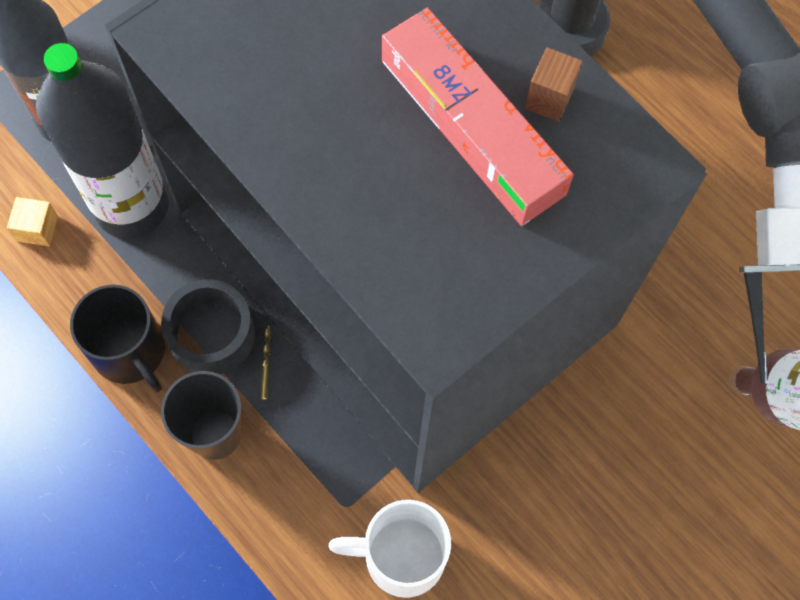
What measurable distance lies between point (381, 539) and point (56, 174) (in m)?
0.57

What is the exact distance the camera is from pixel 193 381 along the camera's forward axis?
1.16 metres

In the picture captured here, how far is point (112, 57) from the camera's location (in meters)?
1.40

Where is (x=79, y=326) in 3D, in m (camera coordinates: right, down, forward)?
(-0.339, 0.028, 1.210)

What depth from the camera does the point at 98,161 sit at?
3.730ft

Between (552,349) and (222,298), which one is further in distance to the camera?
(222,298)

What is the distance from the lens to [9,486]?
83.97 inches

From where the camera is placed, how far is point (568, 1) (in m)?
1.32

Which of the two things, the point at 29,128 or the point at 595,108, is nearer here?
the point at 595,108

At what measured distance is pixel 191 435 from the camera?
1.23 m

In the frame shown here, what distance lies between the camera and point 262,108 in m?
0.95

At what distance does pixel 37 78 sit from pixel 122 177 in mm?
151

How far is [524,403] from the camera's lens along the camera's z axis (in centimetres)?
125.2

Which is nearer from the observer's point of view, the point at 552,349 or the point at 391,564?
the point at 552,349

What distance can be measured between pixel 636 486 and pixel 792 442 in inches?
7.09

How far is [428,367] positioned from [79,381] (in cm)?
148.2

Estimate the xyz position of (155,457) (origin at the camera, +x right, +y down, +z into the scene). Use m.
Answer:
(-0.460, 0.297, 2.156)
